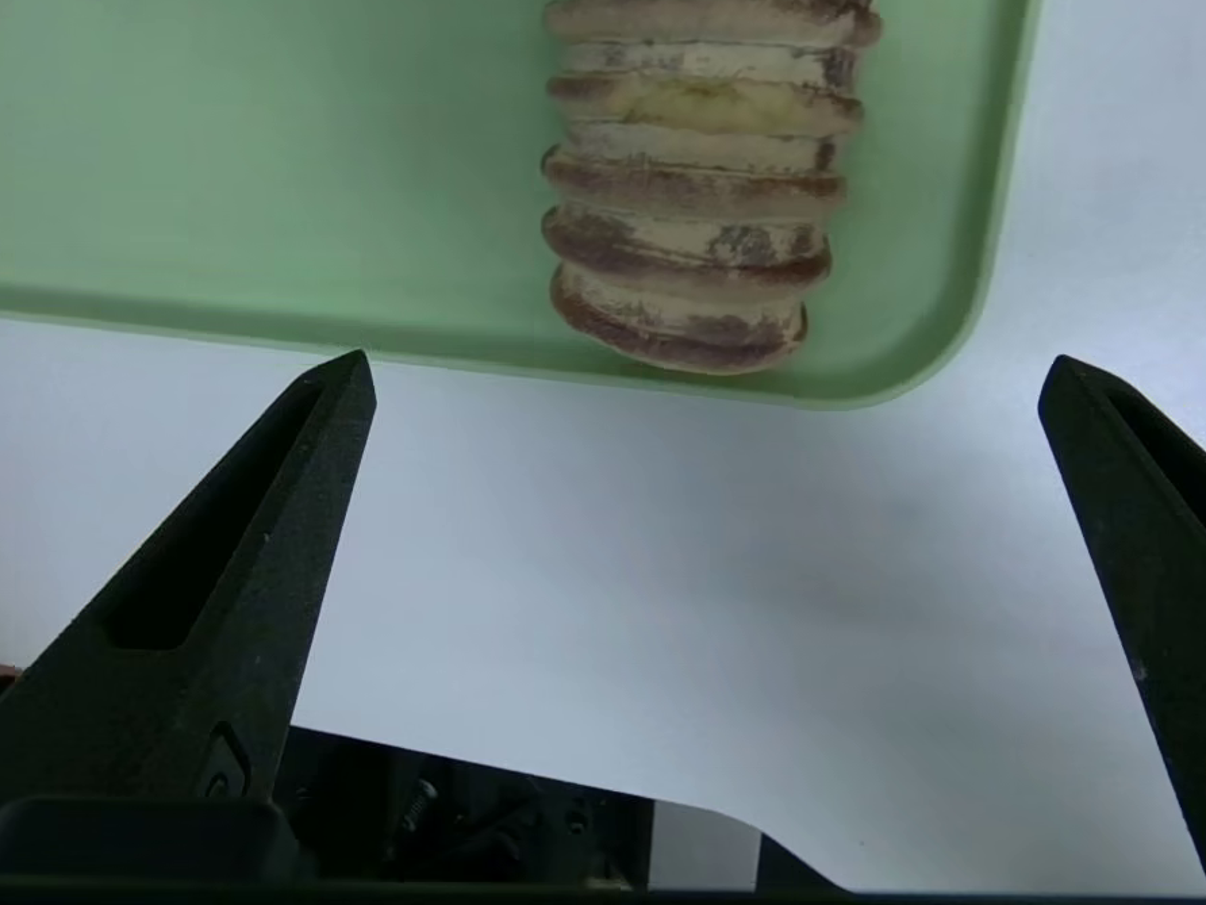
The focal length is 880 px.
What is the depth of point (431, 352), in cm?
24.2
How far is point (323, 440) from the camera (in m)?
0.103
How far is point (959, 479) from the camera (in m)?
0.224
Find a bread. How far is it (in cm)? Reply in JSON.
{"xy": [713, 23], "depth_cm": 16.1}
